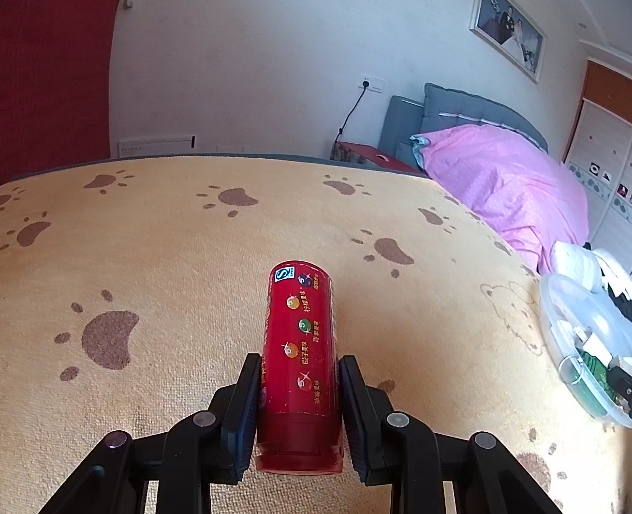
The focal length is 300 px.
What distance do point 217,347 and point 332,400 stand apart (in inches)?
3.44

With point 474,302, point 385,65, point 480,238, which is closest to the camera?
point 474,302

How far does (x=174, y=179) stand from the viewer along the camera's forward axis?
12.24 inches

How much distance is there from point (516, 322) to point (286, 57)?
1.556 meters

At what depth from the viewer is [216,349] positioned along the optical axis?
0.512ft

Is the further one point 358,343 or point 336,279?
point 336,279

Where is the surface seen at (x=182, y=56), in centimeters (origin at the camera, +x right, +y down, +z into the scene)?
(-61.7, -98.7, 109.4)

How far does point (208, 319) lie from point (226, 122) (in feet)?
4.872

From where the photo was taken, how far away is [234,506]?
0.091m

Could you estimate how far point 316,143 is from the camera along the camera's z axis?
1651 mm

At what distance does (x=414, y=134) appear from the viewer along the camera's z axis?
163.2cm

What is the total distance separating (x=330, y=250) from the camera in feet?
0.857

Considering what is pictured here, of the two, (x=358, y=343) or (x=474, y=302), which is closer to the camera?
(x=358, y=343)

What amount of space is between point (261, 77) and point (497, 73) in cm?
184.7

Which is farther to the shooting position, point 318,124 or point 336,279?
point 318,124

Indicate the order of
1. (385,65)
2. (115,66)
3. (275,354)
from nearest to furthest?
(275,354)
(115,66)
(385,65)

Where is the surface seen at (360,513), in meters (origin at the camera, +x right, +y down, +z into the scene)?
(0.023, 0.117, 0.098)

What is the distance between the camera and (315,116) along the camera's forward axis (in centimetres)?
154.7

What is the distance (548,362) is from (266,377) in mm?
277

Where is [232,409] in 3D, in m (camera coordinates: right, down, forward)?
(-0.024, 0.044, 0.076)

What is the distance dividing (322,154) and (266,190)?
4.821 feet

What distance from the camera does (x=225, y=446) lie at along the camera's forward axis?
0.064 metres

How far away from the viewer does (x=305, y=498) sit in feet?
0.332
